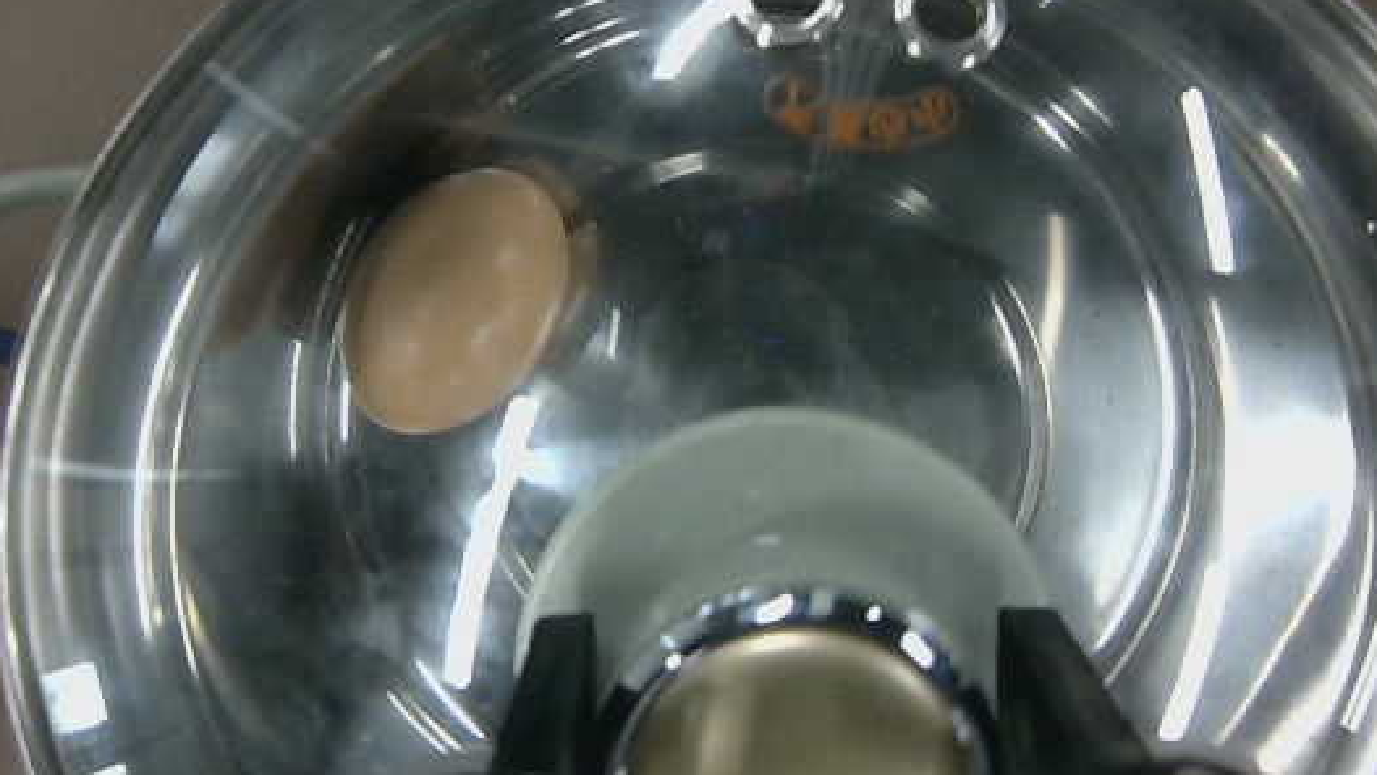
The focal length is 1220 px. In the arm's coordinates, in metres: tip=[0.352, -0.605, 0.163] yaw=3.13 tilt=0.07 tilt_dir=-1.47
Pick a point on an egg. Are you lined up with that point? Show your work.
Egg: pixel (459, 278)
Going straight down, the gripper lands at: (796, 676)
Gap right in the picture ≈ -0.062 m
Gap up in the picture ≈ 0.048 m
Picture right, in the arm's axes = (cos(yaw), sin(yaw)) = (cos(3.13), sin(3.13)) = (-1.000, 0.012)
Picture up, in the arm's axes = (-sin(yaw), cos(yaw)) = (-0.012, -1.000)
Move = gap right × picture right + gap up × picture up = -0.062 × (-1.000, 0.012) + 0.048 × (-0.012, -1.000) = (0.061, -0.049) m
Target = tip + move = (0.352, -0.605) + (0.061, -0.049) = (0.413, -0.654) m
Distance to move = √(0.061² + (-0.049)²) = 0.078 m
Lined up (within 0.02 m)? 0.078 ≥ 0.02, so no
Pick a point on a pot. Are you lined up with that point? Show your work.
Pot: pixel (901, 113)
Going straight down, the gripper lands at: (796, 676)
Gap right in the picture ≈ 0.029 m
Gap up in the picture ≈ 0.079 m
Picture right, in the arm's axes = (cos(yaw), sin(yaw)) = (cos(3.13), sin(3.13)) = (-1.000, 0.012)
Picture up, in the arm's axes = (-sin(yaw), cos(yaw)) = (-0.012, -1.000)
Move = gap right × picture right + gap up × picture up = 0.029 × (-1.000, 0.012) + 0.079 × (-0.012, -1.000) = (-0.030, -0.079) m
Target = tip + move = (0.352, -0.605) + (-0.030, -0.079) = (0.322, -0.684) m
Distance to move = √((-0.030)² + (-0.079)²) = 0.085 m
Lined up (within 0.02 m)? 0.085 ≥ 0.02, so no
